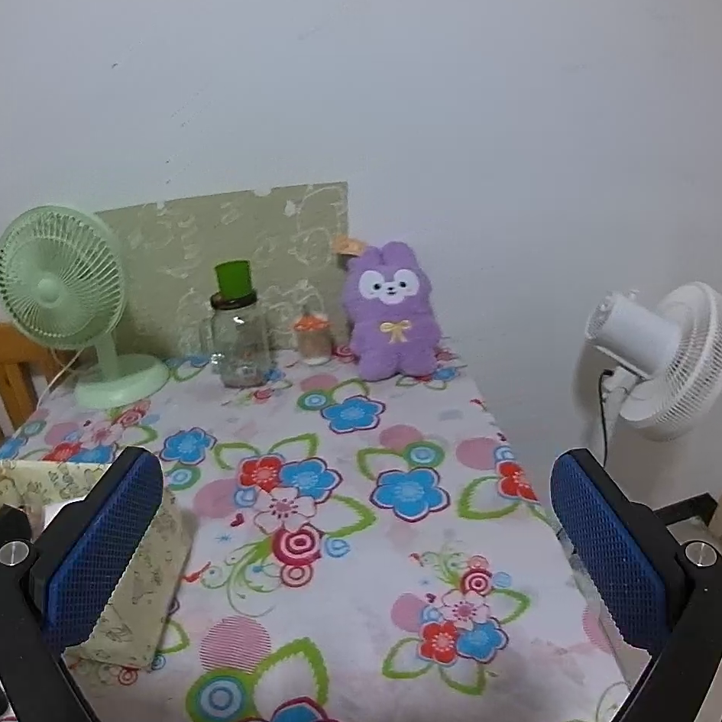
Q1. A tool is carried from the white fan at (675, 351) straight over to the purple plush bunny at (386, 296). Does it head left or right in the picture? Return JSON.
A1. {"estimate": "left"}

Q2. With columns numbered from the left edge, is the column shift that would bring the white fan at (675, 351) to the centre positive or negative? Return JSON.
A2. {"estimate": "negative"}

